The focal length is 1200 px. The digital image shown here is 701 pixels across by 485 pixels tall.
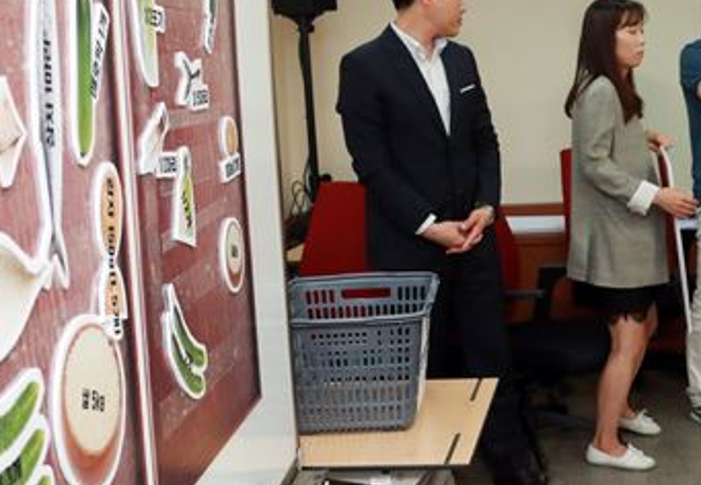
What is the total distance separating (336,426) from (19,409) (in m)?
1.26

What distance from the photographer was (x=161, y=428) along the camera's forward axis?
133 cm

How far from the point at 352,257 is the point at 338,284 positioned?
1919 mm

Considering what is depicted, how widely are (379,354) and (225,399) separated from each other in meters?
0.63

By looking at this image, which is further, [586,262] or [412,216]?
[586,262]

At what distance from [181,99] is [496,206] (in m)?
2.21

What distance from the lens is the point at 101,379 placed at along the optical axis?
115 cm

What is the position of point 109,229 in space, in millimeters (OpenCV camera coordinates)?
(-228, -13, 1171)

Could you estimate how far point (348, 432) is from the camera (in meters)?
2.21

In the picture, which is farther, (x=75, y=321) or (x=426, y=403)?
(x=426, y=403)

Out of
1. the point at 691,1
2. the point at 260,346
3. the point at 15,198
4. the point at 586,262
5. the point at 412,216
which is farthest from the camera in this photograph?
the point at 691,1

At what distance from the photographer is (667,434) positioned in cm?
440

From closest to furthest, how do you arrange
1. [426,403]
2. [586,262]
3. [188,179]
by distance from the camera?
1. [188,179]
2. [426,403]
3. [586,262]

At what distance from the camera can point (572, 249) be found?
396cm

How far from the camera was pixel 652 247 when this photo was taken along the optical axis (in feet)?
12.6

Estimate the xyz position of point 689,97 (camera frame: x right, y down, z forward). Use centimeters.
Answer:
(119, -51, 413)

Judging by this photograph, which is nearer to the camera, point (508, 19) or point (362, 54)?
point (362, 54)

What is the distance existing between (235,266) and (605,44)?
94.0 inches

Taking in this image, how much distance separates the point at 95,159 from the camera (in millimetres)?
1139

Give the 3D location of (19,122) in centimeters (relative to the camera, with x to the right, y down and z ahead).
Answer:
(-26, -10, 99)

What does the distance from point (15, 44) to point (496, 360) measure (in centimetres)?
270

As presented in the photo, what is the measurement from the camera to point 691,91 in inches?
161

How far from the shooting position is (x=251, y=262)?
172 cm
